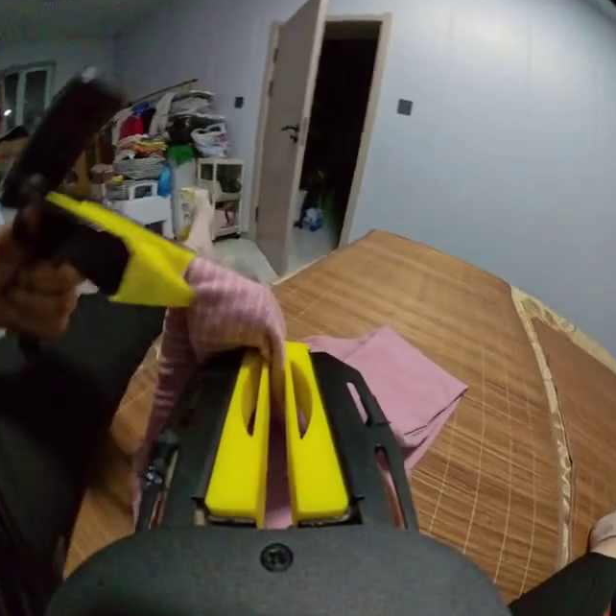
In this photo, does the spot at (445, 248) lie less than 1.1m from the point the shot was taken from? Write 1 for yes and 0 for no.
0
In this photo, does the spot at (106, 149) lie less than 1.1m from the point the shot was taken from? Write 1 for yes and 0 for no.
0
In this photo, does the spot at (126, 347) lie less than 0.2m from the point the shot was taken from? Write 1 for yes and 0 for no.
0
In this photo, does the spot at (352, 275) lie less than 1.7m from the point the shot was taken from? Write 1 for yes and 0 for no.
1
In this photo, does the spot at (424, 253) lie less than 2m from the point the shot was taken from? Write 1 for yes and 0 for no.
1
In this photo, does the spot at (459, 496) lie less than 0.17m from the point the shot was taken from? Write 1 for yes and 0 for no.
0
